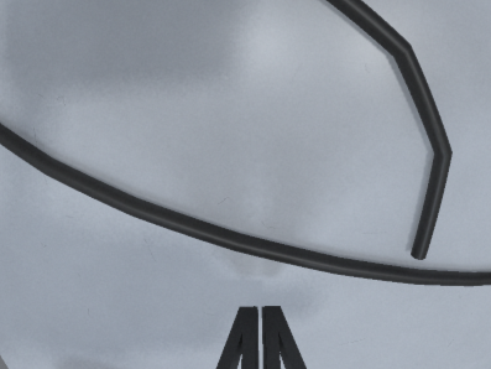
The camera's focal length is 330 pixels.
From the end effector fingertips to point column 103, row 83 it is 0.079 m.
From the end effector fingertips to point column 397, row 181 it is 0.056 m.
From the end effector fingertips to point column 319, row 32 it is 0.080 m.
